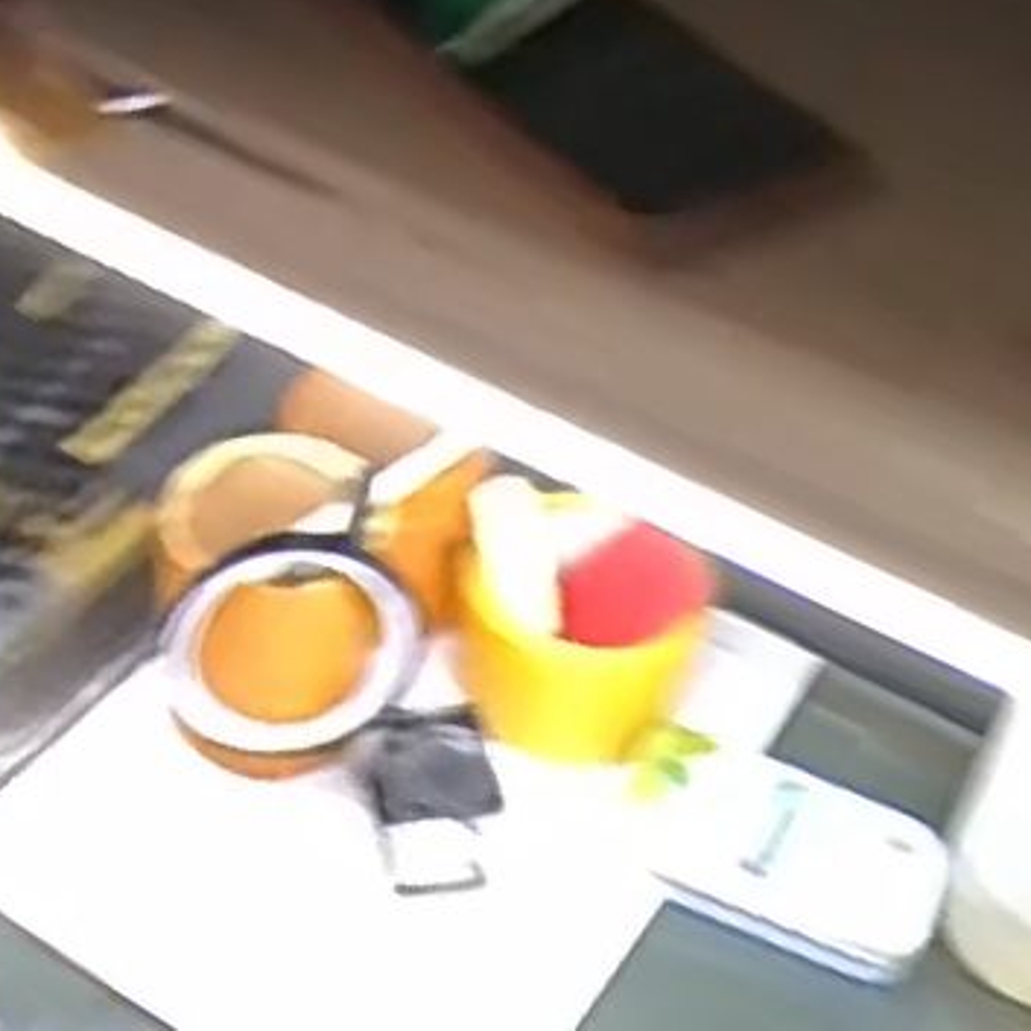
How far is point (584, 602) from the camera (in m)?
0.65
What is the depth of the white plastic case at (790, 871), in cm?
63.4
